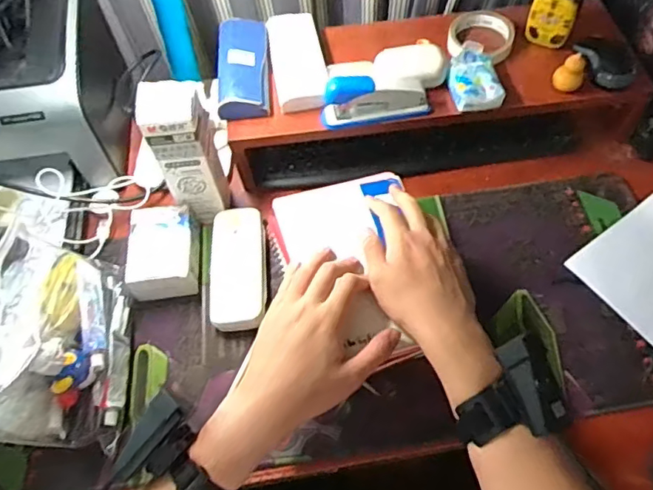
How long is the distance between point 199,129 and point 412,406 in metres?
0.384

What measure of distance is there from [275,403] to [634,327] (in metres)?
0.402

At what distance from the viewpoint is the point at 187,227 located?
0.663 meters

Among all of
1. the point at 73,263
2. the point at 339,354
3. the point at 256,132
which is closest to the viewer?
the point at 339,354

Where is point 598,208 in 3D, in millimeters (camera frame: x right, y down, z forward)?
(345, -46, 683)

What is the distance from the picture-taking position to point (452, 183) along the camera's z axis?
2.396 feet

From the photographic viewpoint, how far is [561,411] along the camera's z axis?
418 millimetres

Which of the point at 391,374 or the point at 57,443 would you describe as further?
the point at 391,374

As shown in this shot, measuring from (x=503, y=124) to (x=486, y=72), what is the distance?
0.276 feet

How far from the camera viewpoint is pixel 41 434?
0.526 meters

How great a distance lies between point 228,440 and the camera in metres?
0.461

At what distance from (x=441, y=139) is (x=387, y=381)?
1.067 ft

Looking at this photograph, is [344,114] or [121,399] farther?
[344,114]

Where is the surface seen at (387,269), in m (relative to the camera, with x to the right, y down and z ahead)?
(0.058, 0.023, 0.518)

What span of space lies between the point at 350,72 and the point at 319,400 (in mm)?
406

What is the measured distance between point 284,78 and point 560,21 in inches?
13.84

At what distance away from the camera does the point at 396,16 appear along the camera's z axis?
804 mm

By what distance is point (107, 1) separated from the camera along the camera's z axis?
30.47 inches

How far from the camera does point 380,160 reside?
77.2cm

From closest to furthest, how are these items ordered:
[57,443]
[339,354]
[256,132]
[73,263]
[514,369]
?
[514,369] < [339,354] < [57,443] < [73,263] < [256,132]

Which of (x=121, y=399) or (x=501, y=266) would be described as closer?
(x=121, y=399)

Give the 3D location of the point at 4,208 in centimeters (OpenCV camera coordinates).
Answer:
(-38.7, -4.4, 68.3)

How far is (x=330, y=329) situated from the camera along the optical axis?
494 mm
